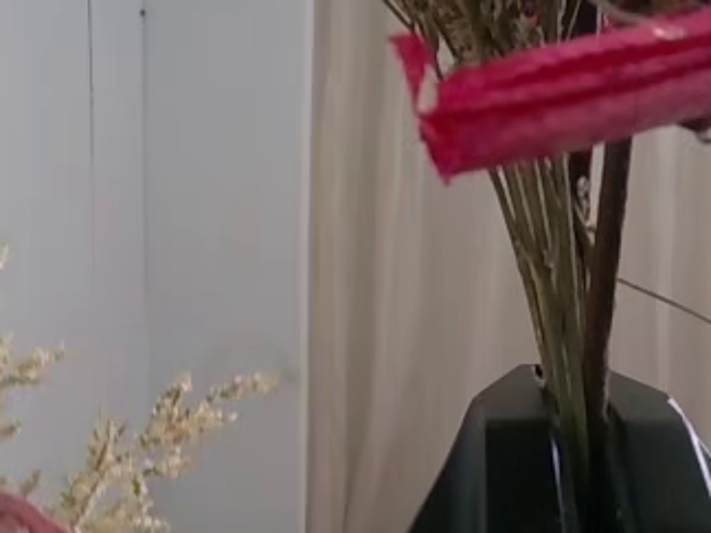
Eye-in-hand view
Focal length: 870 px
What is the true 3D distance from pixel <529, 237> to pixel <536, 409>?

Best guess: 0.016 metres.

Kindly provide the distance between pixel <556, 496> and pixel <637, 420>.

roughly 0.012 metres

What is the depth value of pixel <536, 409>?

0.077 metres.

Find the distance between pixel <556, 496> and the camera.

0.068 metres.

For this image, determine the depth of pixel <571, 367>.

About 0.075 metres.

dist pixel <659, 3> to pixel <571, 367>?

About 0.032 metres.

